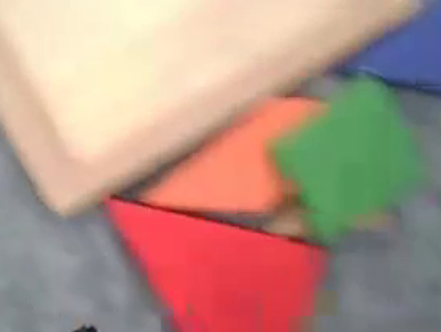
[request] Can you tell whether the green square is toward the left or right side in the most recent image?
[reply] Right
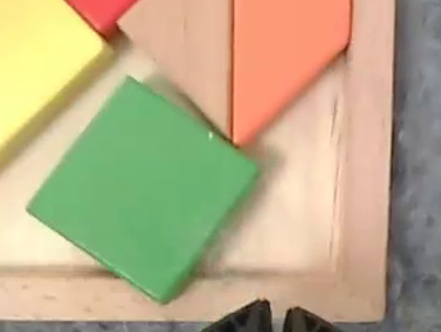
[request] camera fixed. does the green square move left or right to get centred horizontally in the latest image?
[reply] Right
